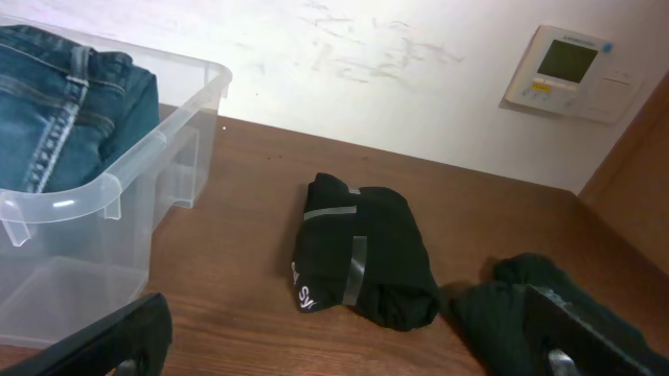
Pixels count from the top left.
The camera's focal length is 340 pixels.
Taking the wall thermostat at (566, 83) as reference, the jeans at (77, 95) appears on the left side in the photo.
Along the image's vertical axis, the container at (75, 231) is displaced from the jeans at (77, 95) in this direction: down.
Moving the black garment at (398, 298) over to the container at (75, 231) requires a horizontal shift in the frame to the left.
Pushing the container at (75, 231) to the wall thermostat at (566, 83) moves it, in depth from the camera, farther
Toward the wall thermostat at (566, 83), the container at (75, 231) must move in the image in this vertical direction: up.
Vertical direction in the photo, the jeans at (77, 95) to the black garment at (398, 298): down.
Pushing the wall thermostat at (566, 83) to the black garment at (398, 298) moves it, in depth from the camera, closer
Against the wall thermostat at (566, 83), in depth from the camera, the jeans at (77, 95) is closer.
